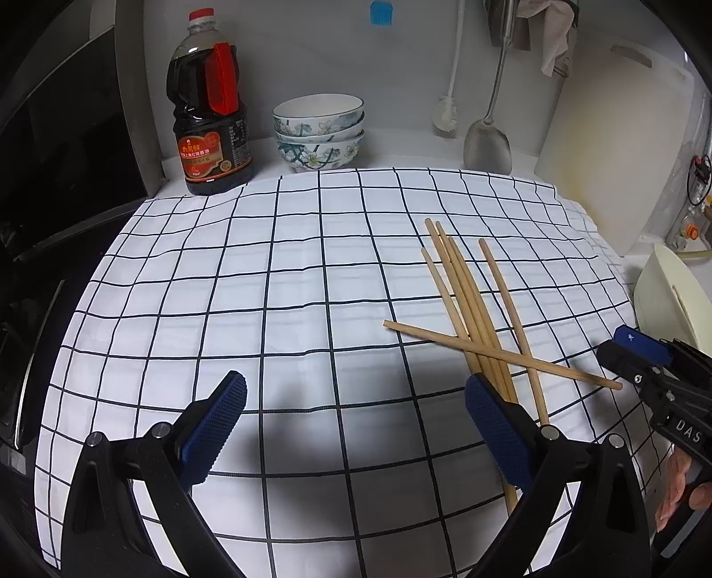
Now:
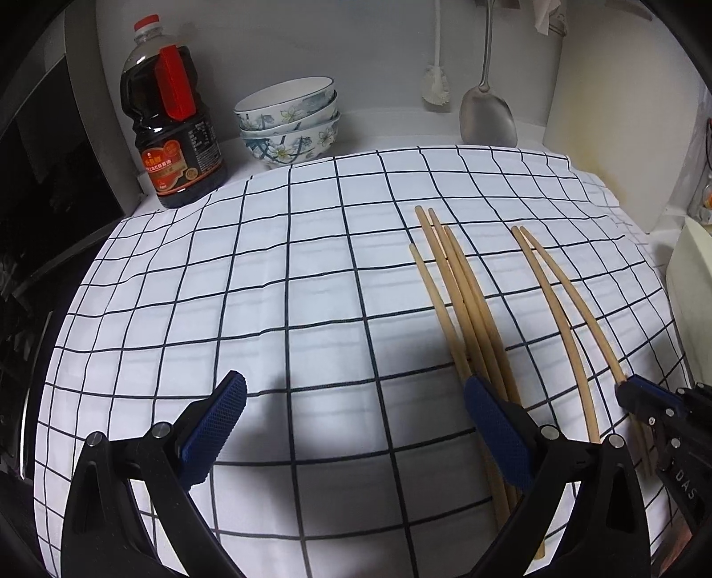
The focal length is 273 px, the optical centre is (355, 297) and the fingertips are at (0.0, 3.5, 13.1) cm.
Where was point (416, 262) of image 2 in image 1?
[426, 262]
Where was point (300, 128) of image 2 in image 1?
[332, 140]
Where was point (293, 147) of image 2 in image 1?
[324, 156]
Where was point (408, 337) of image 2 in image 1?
[422, 318]
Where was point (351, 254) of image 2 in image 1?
[375, 251]
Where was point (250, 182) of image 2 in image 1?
[281, 181]
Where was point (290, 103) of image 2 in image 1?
[328, 118]
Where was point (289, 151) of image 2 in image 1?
[319, 159]
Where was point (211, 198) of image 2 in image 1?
[243, 190]
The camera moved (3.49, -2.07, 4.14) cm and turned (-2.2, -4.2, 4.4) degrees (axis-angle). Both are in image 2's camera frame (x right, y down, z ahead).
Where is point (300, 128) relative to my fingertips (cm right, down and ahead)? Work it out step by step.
Same point in image 1: (332, 140)
Lens distortion: too large to triangulate
Estimated depth ~ 23.4 cm
Right of the camera ~ -5.6 cm
Down from the camera ~ -17.1 cm
Offset = (right, down, depth) - fingertips = (-5.6, -17.1, 23.4) - (0.0, 3.5, 13.1) = (-5.6, -20.6, 10.3) cm
Between the fingers? no
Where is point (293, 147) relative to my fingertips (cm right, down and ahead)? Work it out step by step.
Same point in image 1: (324, 156)
Lens distortion: too large to triangulate
Estimated depth ~ 24.8 cm
Right of the camera ~ -6.5 cm
Down from the camera ~ -15.6 cm
Offset = (right, down, depth) - fingertips = (-6.5, -15.6, 24.8) - (0.0, 3.5, 13.1) = (-6.5, -19.1, 11.7) cm
Between the fingers? no
